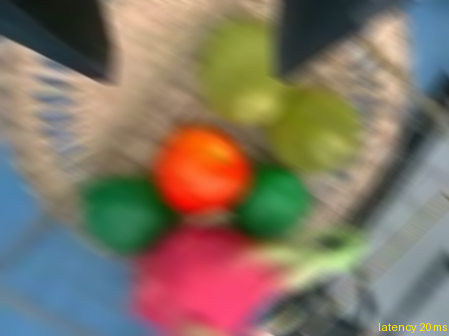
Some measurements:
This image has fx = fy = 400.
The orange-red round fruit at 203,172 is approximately 0.074 m in width.
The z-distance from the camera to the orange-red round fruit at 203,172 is 0.316 m.
